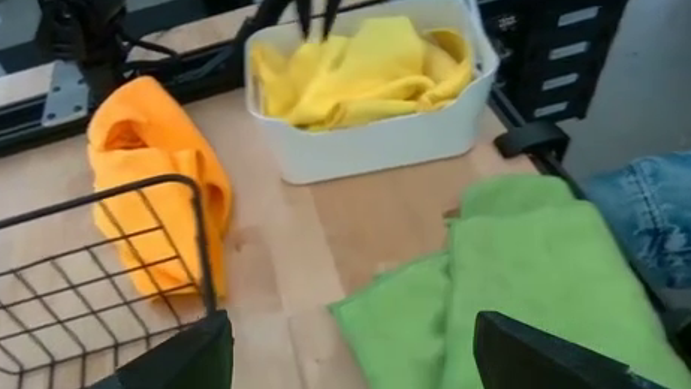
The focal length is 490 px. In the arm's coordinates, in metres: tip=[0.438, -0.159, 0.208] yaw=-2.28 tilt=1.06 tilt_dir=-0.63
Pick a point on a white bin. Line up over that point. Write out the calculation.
White bin: at (370, 93)
Going straight down, the gripper lands: below the picture
Error right in the picture: about 0.021 m
Error up in the picture: about 0.299 m
Picture right, in the arm's axes = (cos(yaw), sin(yaw)) = (cos(-2.28), sin(-2.28)) = (-0.651, -0.759)
Picture up, in the arm's axes = (-sin(yaw), cos(yaw)) = (0.759, -0.651)
Move = error right * picture right + error up * picture up = 0.021 * (-0.651, -0.759) + 0.299 * (0.759, -0.651) = (0.213, -0.211) m
New position = tip + move = (0.438, -0.159) + (0.213, -0.211) = (0.651, -0.370) m
Distance to move = sqrt(0.213^2 + (-0.211)^2) = 0.300 m
Lined up to begin with (within 0.02 m)? 0.300 >= 0.02, so no
